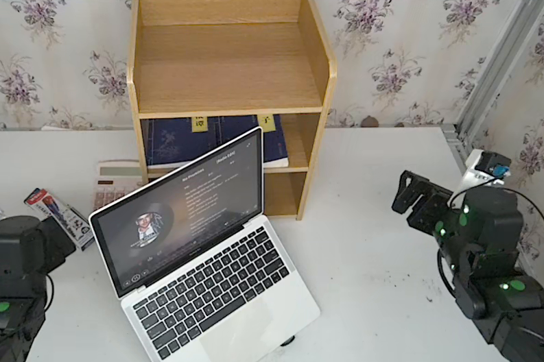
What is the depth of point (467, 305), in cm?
58.6
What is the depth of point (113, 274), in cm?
76.9
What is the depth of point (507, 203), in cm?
59.5
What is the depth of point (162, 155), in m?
0.936
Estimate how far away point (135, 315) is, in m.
0.814
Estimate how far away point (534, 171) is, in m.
1.052
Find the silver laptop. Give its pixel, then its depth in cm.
(193, 256), 86.4 cm
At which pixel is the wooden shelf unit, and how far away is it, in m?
(261, 51), 0.915 m
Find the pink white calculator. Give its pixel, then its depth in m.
(113, 178), 1.098 m
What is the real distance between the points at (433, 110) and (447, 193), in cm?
61.7
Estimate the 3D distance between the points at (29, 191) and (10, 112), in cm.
24.8
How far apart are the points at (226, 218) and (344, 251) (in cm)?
27.9
